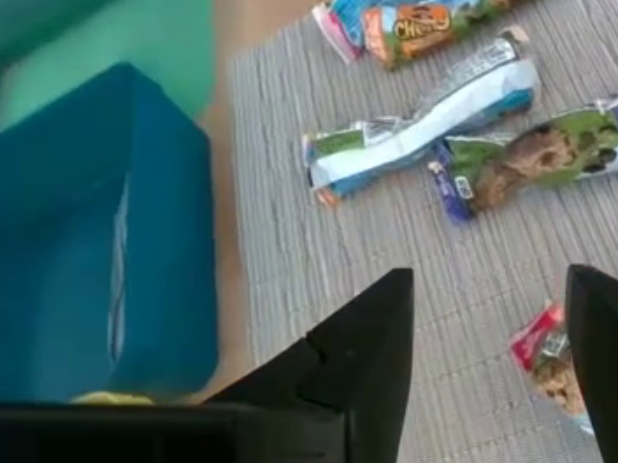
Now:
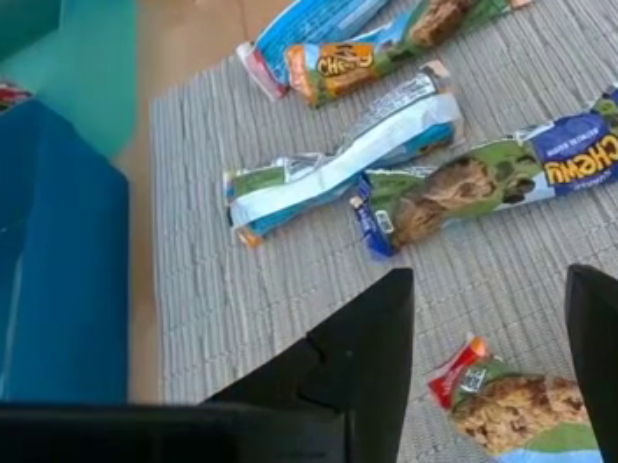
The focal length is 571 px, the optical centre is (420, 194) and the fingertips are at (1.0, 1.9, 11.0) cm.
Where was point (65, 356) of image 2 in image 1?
[164, 305]
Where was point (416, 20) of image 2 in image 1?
out of view
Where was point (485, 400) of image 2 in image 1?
[565, 364]
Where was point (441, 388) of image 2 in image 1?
[522, 351]
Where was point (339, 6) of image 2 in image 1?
out of view
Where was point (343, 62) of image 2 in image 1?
[420, 25]
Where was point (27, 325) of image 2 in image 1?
[132, 276]
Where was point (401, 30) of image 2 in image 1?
out of view
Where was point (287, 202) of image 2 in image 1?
[365, 165]
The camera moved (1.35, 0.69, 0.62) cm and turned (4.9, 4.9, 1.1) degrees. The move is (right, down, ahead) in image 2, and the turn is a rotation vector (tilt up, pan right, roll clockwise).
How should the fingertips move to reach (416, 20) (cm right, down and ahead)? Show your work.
Match in image 1: out of view, so can't triangulate
Depth ≈ 29.3 cm
Right of the camera = (x - centre x) × depth / focal length = (416 - 420) × 29.3 / 571 = -0.2 cm
Down from the camera = (y - centre y) × depth / focal length = (20 - 194) × 29.3 / 571 = -8.9 cm
Offset = (right, down, depth) - fingertips = (-0.2, -8.9, 29.3) - (1.0, 1.9, 11.0) = (-1.2, -10.8, 18.3) cm
Between the fingers? no
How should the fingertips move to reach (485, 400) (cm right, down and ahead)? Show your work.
Match in image 1: (565, 364)
Lens distortion: small
Without the rotation = (565, 364) rotated by (-4.9, -4.9, -1.1) degrees = (521, 413)
Shift in x = 521 - 485 = 36 px
Pixels from centre = 521 - 420 = 101 px
Depth = (focal length × move right - pixels from centre × move ahead) / shift = (571 × 1.35 - 101 × 0.62) / 36 = (770.85 - 62.62) / 36 = 708.23 / 36 = 19.7 cm
Right of the camera = (x - centre x) × depth / focal length = (485 - 420) × 19.7 / 571 = 2.2 cm
Down from the camera = (y - centre y) × depth / focal length = (400 - 194) × 19.7 / 571 = 7.1 cm
Offset = (right, down, depth) - fingertips = (2.2, 7.1, 19.7) - (1.0, 1.9, 11.0) = (1.2, 5.2, 8.7) cm
Between the fingers? no
